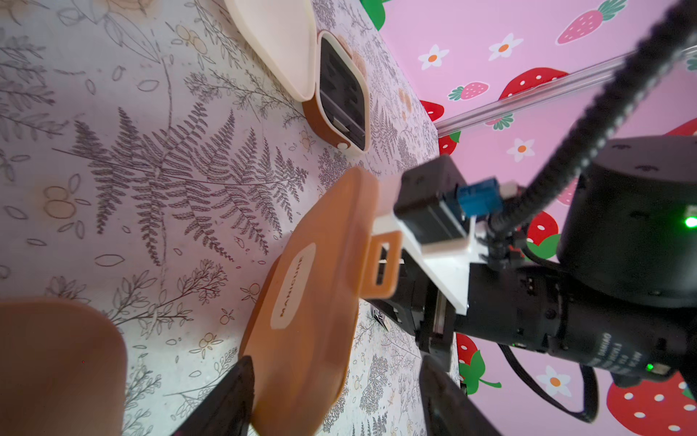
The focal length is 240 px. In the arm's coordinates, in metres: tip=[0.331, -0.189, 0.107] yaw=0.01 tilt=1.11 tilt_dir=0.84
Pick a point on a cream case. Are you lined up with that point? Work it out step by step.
Cream case: at (339, 94)
Going straight down, the gripper lands at: (220, 340)
Gap right in the picture ≈ 0.097 m
Gap up in the picture ≈ 0.225 m
Picture right, in the arm's axes = (cos(yaw), sin(yaw)) = (cos(0.01), sin(0.01)) = (1.000, 0.010)
Picture up, in the arm's axes = (-sin(yaw), cos(yaw)) = (-0.010, 1.000)
Move = gap right × picture right + gap up × picture up = 0.097 × (1.000, 0.010) + 0.225 × (-0.010, 1.000) = (0.095, 0.226) m
New position = tip + move = (0.331, -0.189) + (0.095, 0.226) = (0.426, 0.037) m
Distance to move = √(0.095² + 0.226²) = 0.245 m
Lined up (within 0.02 m)? 0.245 ≥ 0.02, so no
